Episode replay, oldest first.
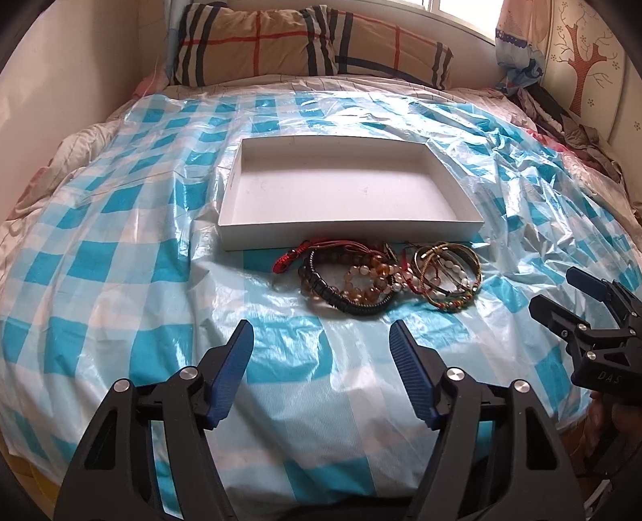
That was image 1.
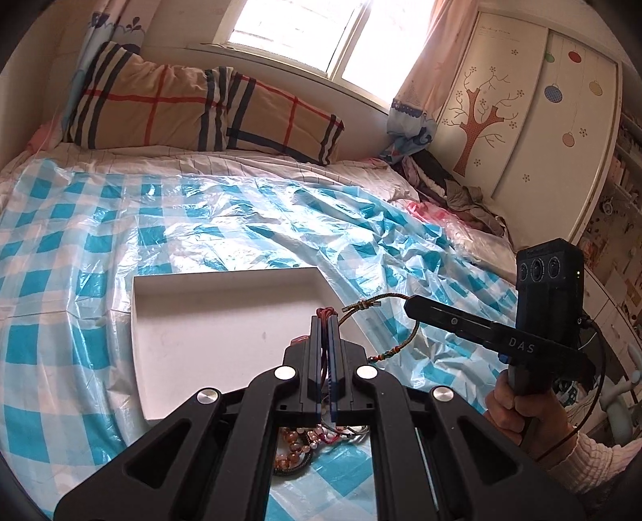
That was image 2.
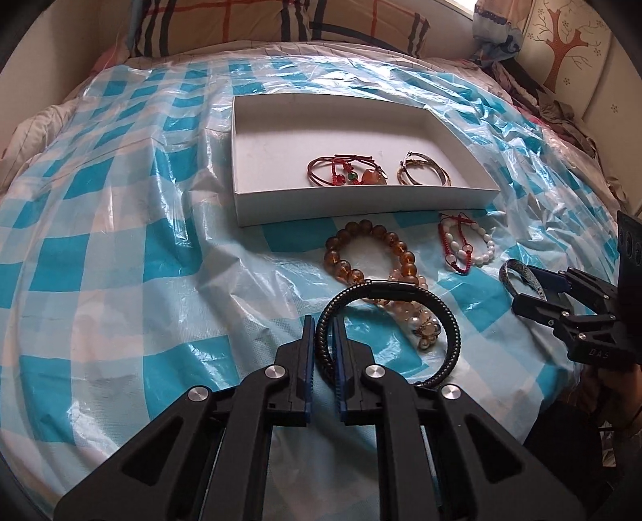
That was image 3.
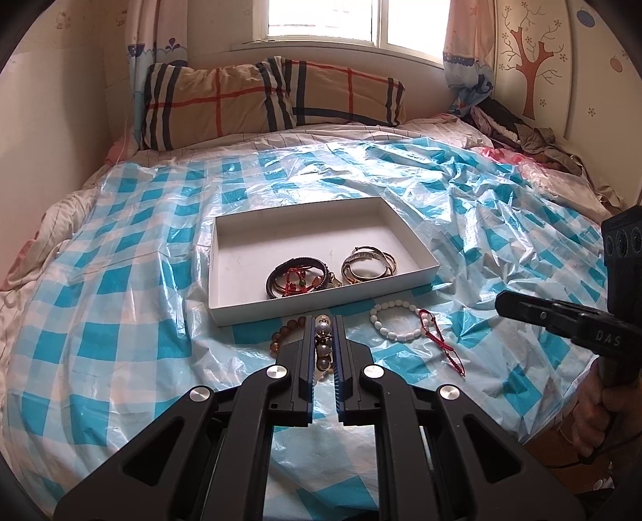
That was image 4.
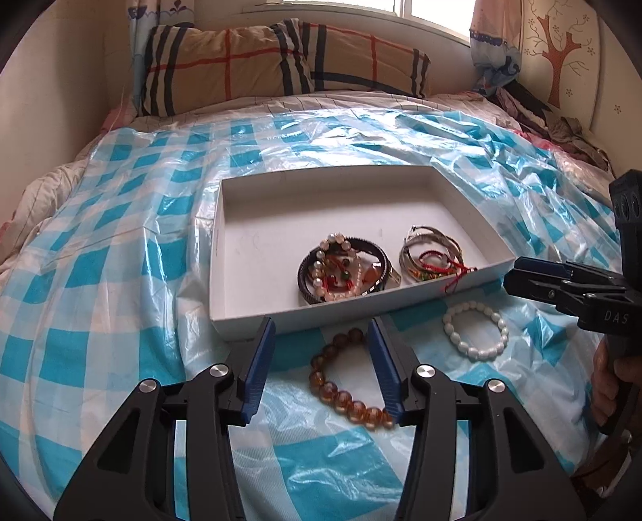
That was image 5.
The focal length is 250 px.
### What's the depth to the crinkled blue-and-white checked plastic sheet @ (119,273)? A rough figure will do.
19 centimeters

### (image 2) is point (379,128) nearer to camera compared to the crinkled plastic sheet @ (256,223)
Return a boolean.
False

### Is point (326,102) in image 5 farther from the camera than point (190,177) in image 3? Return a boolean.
True

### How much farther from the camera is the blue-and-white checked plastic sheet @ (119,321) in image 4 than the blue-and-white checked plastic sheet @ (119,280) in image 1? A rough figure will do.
4 centimeters

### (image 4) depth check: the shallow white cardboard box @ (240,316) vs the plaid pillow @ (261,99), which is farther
The plaid pillow

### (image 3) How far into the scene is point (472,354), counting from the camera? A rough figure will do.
12 centimeters

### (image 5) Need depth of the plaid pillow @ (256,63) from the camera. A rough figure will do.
63 centimeters

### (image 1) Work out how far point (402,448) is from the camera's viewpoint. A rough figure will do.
10 centimeters

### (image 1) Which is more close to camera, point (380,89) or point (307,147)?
Point (307,147)

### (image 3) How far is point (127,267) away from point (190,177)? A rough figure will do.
11 centimeters

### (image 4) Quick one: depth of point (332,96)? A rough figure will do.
90 centimeters

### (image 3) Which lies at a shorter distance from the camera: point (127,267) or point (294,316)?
Point (294,316)

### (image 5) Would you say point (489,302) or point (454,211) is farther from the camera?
Point (454,211)

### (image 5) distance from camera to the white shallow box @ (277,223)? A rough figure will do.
26 centimeters

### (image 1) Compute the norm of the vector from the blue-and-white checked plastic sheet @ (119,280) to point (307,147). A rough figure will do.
30 centimeters

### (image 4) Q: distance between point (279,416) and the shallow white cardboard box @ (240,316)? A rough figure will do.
21 centimeters

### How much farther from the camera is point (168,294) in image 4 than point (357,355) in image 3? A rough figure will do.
20 centimeters

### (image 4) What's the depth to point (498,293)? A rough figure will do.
28 centimeters

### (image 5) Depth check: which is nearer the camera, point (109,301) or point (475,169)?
Point (109,301)

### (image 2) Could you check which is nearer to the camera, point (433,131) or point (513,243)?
Point (513,243)

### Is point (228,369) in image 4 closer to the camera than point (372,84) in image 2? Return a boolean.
True

